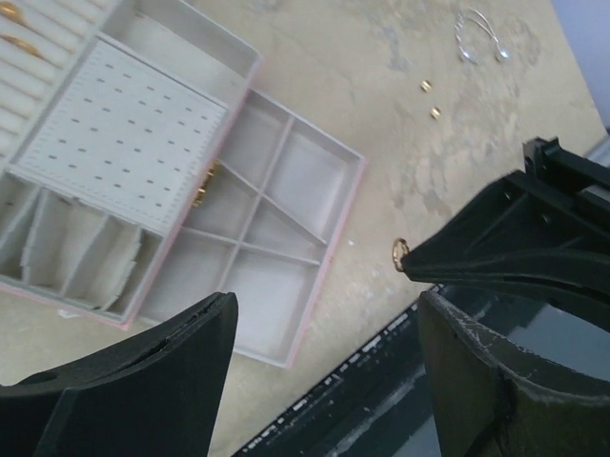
Query: When you look at this photo, can you tell me which of the two, pixel [320, 376] or pixel [103, 215], is positioned farther away from the camera that took it?
Result: Pixel [320, 376]
Query: Which sits further from the lens, pixel [132, 356] or pixel [135, 129]?
Result: Pixel [135, 129]
Query: What is the depth value of pixel [327, 181]?
Result: Approximately 42.1 cm
Query: Looking at this photo, is pixel [246, 312] or pixel [500, 347] farther from where the picture was taken?
Result: Pixel [246, 312]
Query: what's the real distance pixel [103, 215] to pixel [500, 347]
Result: Approximately 26.6 cm
Query: Give the 3D distance separating pixel [132, 356] and pixel [246, 312].
Result: Approximately 29.2 cm
Query: What's the length of the vector from pixel [135, 129] to pixel [320, 376]?
Result: Approximately 27.3 cm
